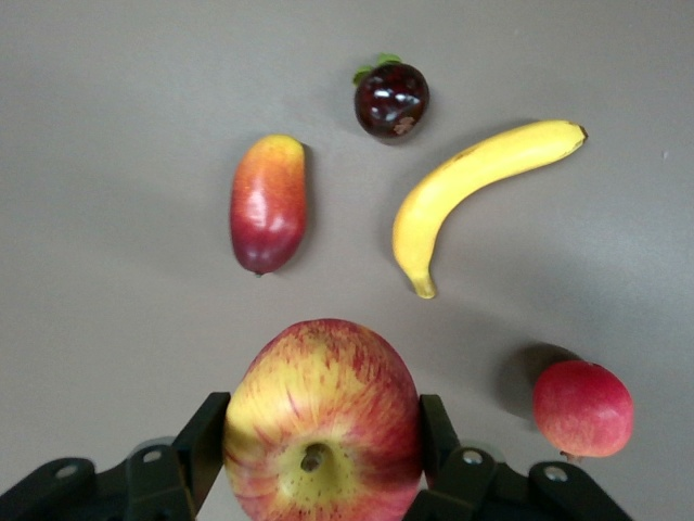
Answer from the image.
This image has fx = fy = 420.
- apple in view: YES
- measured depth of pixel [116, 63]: 39.5 cm
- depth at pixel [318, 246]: 40.2 cm
